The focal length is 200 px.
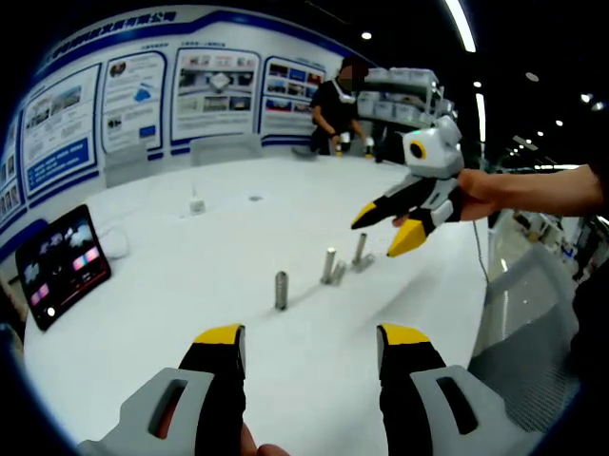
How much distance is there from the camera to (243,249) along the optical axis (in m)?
0.341

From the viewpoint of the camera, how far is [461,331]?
20.7 cm

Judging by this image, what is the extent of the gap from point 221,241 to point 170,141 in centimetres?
187.2

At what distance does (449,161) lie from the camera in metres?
0.190

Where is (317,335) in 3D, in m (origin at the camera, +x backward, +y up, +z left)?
(-0.212, -0.120, -0.011)

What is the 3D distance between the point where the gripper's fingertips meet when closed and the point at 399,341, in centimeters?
5.4

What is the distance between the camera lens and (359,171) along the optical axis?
1.047 meters

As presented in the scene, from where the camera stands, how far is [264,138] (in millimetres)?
2174

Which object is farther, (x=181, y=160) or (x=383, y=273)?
(x=181, y=160)

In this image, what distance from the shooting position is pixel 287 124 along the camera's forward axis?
2.287 meters

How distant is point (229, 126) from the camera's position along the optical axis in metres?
1.840

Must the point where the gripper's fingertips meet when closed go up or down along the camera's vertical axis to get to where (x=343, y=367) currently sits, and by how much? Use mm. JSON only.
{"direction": "down", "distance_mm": 84}

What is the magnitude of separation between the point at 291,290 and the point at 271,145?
2364 mm

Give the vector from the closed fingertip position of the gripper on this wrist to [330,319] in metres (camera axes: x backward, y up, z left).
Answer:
(-0.119, -0.050, -0.025)

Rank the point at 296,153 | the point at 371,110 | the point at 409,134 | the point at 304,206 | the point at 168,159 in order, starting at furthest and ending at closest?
the point at 371,110
the point at 168,159
the point at 296,153
the point at 304,206
the point at 409,134

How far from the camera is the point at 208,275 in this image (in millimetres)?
276

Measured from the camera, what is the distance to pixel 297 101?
2176mm

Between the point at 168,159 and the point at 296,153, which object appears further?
the point at 168,159

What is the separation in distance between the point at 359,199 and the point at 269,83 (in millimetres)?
2097

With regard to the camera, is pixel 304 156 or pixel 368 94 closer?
pixel 304 156

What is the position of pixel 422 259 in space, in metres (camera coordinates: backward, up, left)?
(-0.363, -0.056, -0.235)

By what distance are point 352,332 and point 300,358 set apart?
7.3 cm

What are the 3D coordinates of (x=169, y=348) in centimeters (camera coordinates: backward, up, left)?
(-16.1, -13.1, 15.6)

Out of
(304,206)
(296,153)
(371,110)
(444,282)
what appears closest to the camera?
(444,282)

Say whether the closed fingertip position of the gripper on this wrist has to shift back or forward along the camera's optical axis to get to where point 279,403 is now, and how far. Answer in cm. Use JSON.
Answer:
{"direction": "forward", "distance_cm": 2.1}

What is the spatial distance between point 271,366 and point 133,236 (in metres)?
0.404

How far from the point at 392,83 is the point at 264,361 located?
2.755 meters
